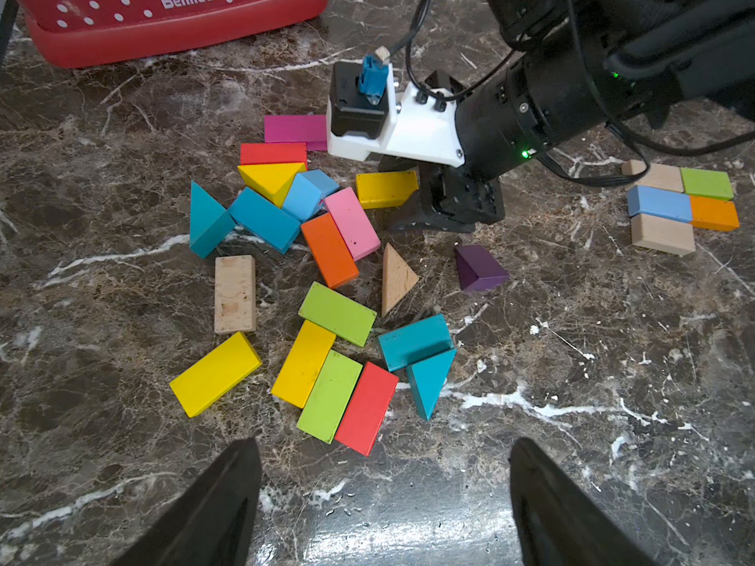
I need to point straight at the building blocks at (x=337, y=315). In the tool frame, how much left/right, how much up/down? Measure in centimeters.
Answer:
Move 3.6 centimeters left and 7.1 centimeters down.
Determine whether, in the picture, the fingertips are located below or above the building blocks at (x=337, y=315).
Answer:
In the picture, the fingertips are below the building blocks at (x=337, y=315).
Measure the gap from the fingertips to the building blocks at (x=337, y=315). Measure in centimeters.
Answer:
Distance is 18.8 centimeters.
